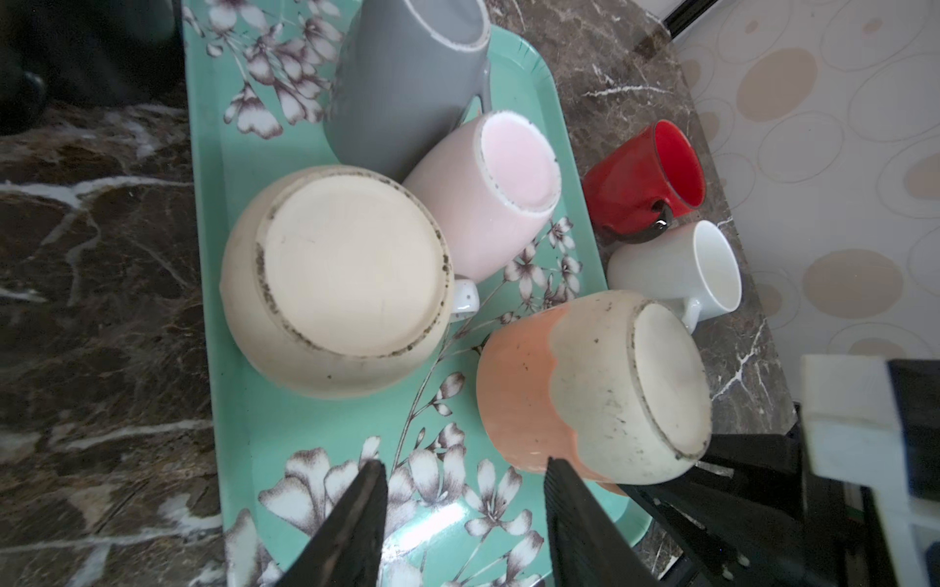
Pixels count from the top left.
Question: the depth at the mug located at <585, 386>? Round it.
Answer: Approximately 14 cm.

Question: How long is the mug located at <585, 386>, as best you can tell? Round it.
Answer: Approximately 12 cm.

